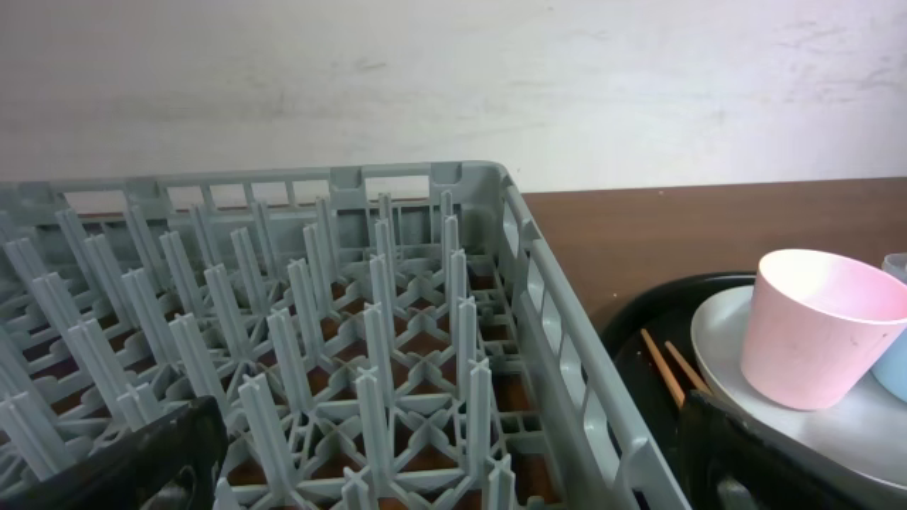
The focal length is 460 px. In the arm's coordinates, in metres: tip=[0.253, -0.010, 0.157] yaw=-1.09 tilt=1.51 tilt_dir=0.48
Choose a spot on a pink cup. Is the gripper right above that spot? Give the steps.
Pink cup: at (791, 356)
Where the gripper would land: below the picture
Offset right in the picture ~ 0.206 m
Offset up in the picture ~ 0.145 m
Picture right, in the arm's axes = (cos(yaw), sin(yaw)) = (cos(-1.09), sin(-1.09)) = (0.462, -0.887)
Picture up, in the arm's axes = (-sin(yaw), cos(yaw)) = (0.887, 0.462)
Move = offset right * picture right + offset up * picture up = 0.206 * (0.462, -0.887) + 0.145 * (0.887, 0.462) = (0.224, -0.116) m
Target = tip + move = (0.253, -0.010) + (0.224, -0.116) = (0.477, -0.126) m
Distance to move = sqrt(0.224**2 + (-0.116)**2) = 0.252 m
Lined up (within 0.02 m)? 0.252 >= 0.02, so no
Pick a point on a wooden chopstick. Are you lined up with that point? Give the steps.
Wooden chopstick: at (672, 349)
Where the gripper would land: below the picture
Offset right in the picture ~ 0.167 m
Offset up in the picture ~ 0.206 m
Picture right, in the arm's axes = (cos(yaw), sin(yaw)) = (cos(-1.09), sin(-1.09)) = (0.462, -0.887)
Picture up, in the arm's axes = (-sin(yaw), cos(yaw)) = (0.887, 0.462)
Move = offset right * picture right + offset up * picture up = 0.167 * (0.462, -0.887) + 0.206 * (0.887, 0.462) = (0.260, -0.053) m
Target = tip + move = (0.253, -0.010) + (0.260, -0.053) = (0.513, -0.063) m
Distance to move = sqrt(0.260**2 + (-0.053)**2) = 0.265 m
Lined up (within 0.02 m)? 0.265 >= 0.02, so no
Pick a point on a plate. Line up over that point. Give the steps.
Plate: at (855, 432)
Where the gripper would land: below the picture
Offset right in the picture ~ 0.251 m
Offset up in the picture ~ 0.129 m
Picture right, in the arm's axes = (cos(yaw), sin(yaw)) = (cos(-1.09), sin(-1.09)) = (0.462, -0.887)
Picture up, in the arm's axes = (-sin(yaw), cos(yaw)) = (0.887, 0.462)
Move = offset right * picture right + offset up * picture up = 0.251 * (0.462, -0.887) + 0.129 * (0.887, 0.462) = (0.230, -0.163) m
Target = tip + move = (0.253, -0.010) + (0.230, -0.163) = (0.483, -0.173) m
Distance to move = sqrt(0.230**2 + (-0.163)**2) = 0.282 m
Already lined up (within 0.02 m)? 0.282 >= 0.02, so no
